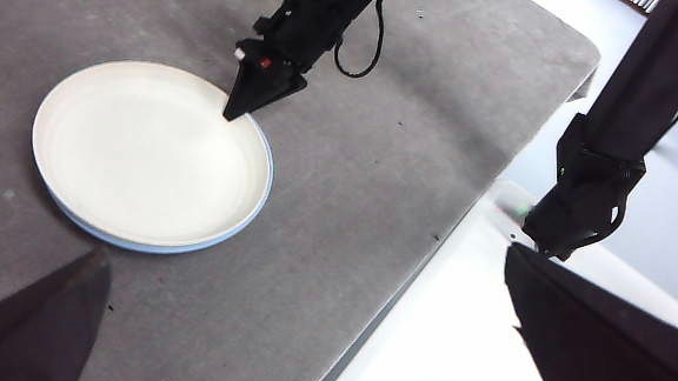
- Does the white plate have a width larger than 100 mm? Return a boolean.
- True
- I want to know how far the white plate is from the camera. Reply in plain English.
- Maybe 501 mm.
